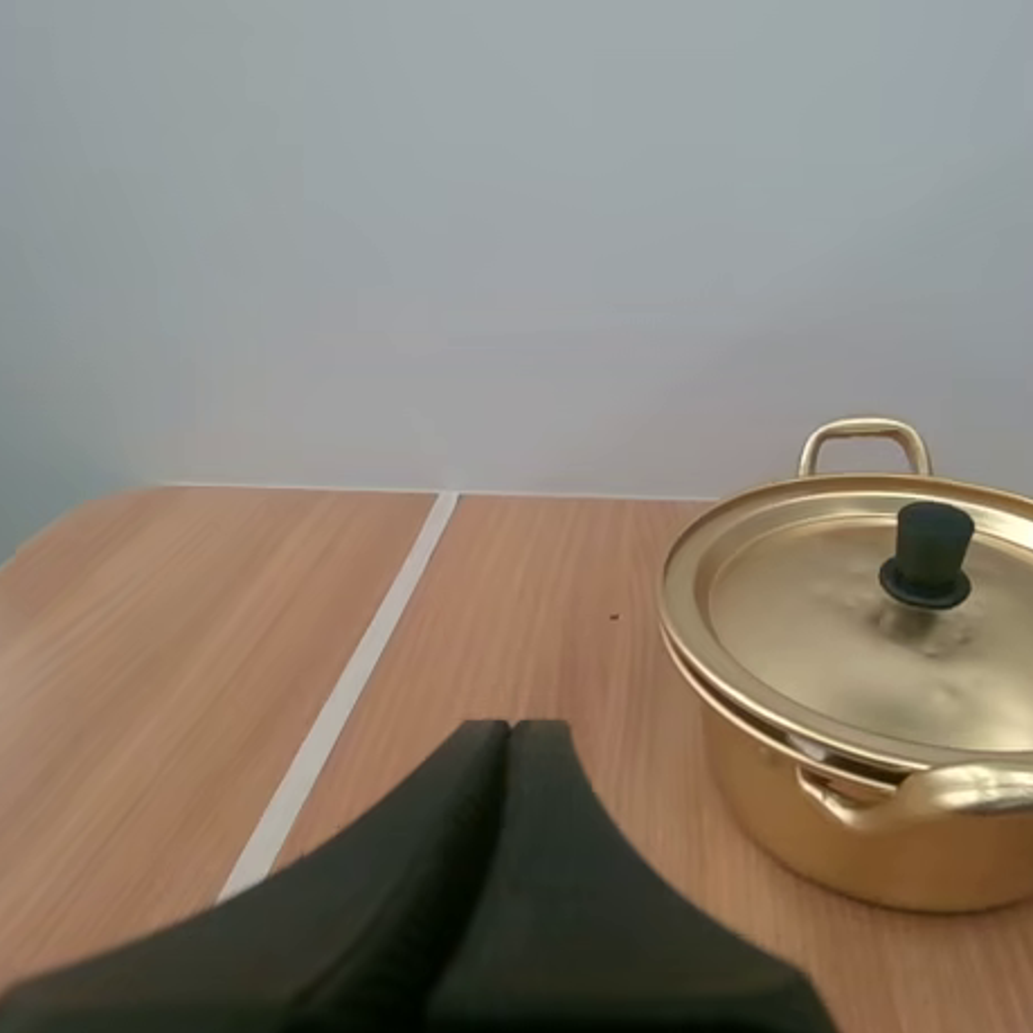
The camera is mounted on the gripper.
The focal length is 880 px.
If this photo were flipped left to right, which half would the lid appear in, right or left?
Options: right | left
=> left
To slide the lid to the horizontal centre of the photo, which way should it move, right or left?
Options: left | right
=> left
